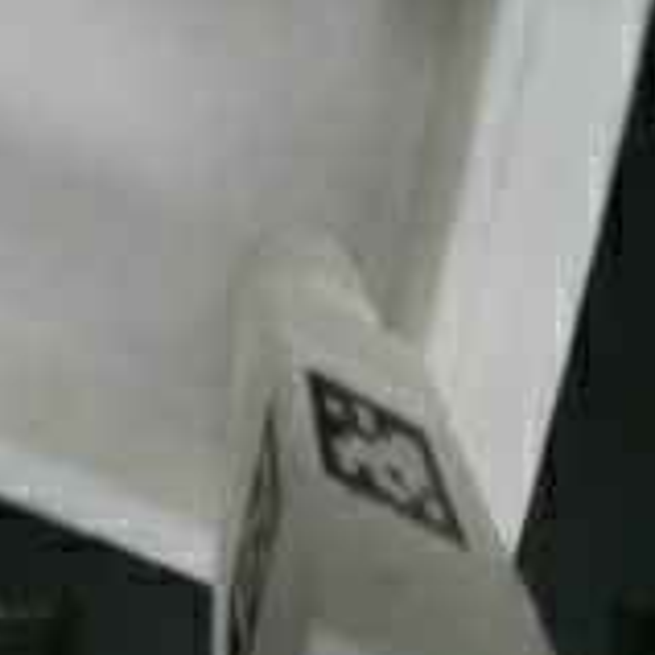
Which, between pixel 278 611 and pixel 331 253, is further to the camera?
pixel 331 253

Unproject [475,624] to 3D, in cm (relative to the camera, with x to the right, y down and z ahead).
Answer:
(1.7, 1.9, 7.7)

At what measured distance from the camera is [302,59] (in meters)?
0.144

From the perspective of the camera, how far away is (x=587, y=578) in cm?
18.0

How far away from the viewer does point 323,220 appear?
15.1 centimetres

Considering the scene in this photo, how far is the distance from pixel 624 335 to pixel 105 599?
0.444ft

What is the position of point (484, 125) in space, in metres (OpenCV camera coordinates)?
(0.029, -0.021, 0.124)

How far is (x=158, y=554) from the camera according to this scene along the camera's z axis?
130 mm

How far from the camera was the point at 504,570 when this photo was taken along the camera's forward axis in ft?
0.292

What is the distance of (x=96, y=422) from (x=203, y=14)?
0.055m

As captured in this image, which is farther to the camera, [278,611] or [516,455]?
[516,455]

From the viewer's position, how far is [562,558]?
0.178m

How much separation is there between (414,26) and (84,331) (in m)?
0.084

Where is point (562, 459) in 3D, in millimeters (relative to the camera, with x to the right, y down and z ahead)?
(61, 19, 172)

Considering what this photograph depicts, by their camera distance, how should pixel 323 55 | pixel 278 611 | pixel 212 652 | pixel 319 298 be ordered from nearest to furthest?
1. pixel 278 611
2. pixel 319 298
3. pixel 323 55
4. pixel 212 652

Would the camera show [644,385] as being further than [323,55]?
Yes

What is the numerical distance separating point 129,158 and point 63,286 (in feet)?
0.074

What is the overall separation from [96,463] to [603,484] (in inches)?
5.01

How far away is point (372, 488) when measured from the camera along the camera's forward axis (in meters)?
0.085

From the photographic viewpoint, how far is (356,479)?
84 millimetres

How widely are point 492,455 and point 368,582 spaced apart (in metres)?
0.069

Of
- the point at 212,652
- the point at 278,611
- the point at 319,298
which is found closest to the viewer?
the point at 278,611

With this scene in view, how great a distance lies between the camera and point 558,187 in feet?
0.411
